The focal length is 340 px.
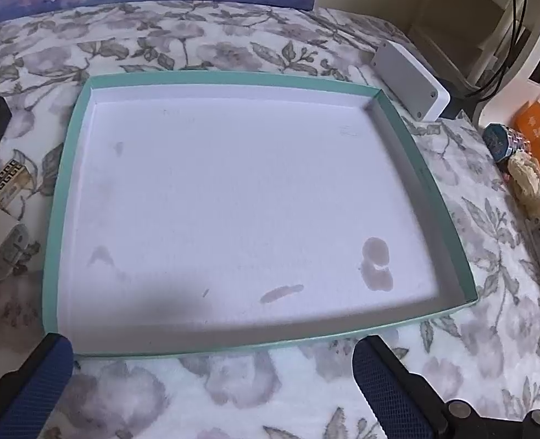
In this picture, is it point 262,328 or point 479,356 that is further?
point 479,356

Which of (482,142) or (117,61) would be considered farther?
(482,142)

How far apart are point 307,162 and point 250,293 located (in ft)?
0.419

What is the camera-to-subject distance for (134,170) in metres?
0.242

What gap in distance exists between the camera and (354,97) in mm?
336

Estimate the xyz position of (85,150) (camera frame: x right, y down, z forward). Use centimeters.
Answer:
(-14.7, -5.8, 24.1)

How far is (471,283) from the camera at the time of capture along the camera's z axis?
0.230m

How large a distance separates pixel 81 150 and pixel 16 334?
0.495ft

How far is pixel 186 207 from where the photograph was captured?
0.772 feet

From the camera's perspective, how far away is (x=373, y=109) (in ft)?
1.135

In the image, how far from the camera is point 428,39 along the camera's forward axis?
1.805 feet

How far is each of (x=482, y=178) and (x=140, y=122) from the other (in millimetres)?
384

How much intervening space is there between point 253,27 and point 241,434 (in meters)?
0.449

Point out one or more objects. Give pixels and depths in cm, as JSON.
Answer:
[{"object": "teal tray", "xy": [56, 234], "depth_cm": 17.8}]

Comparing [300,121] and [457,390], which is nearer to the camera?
[457,390]

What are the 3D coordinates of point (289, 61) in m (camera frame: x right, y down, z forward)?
(0.029, -0.187, 0.372)

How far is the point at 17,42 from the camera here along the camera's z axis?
1.032 feet

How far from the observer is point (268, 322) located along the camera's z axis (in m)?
0.207
